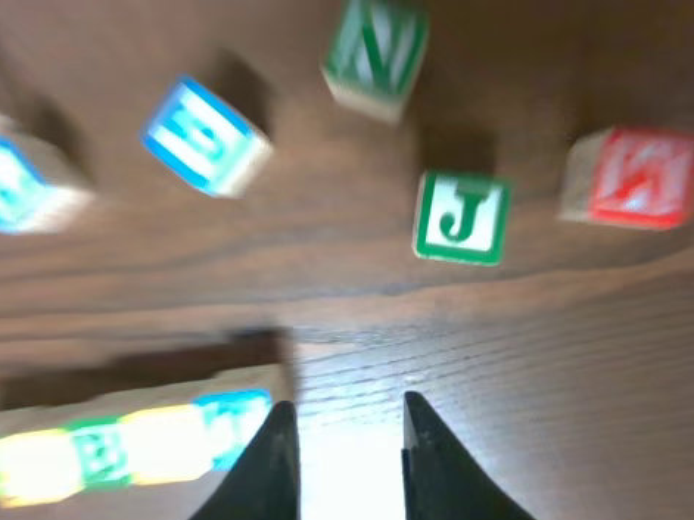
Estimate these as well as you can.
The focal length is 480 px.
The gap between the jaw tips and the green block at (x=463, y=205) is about 9.7 centimetres.
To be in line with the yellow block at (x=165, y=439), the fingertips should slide 6.7 centimetres left.
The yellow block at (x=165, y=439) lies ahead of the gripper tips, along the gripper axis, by 6.8 centimetres.
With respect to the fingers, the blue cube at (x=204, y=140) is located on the left.
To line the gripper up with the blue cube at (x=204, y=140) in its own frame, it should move 4.7 centimetres left and 4.0 centimetres up.
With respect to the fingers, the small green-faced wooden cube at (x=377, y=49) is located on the right.
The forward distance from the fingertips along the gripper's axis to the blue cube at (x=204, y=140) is 10.0 centimetres.
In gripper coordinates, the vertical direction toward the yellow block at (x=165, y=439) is down.
